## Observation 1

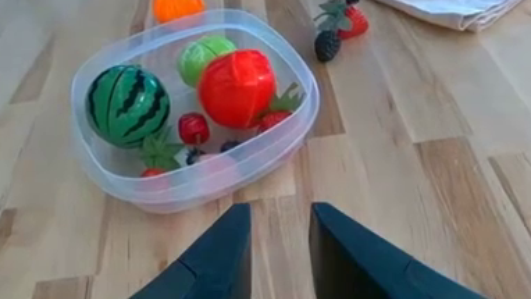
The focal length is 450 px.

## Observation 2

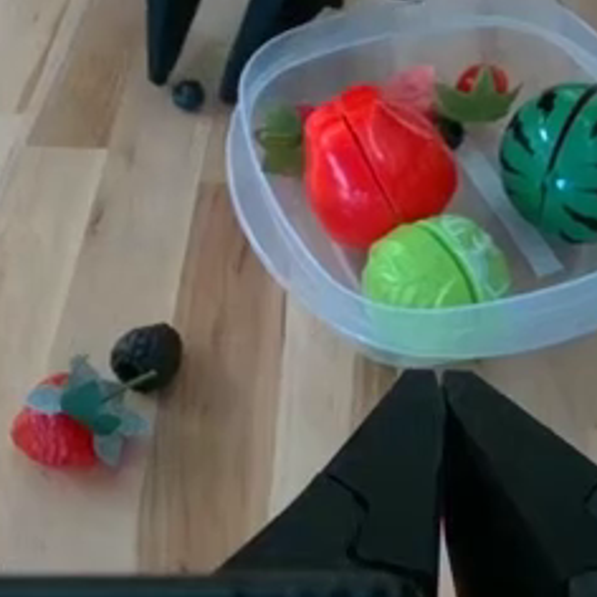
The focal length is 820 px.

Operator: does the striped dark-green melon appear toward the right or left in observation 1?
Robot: Left
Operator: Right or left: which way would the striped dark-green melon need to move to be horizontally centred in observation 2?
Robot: Left
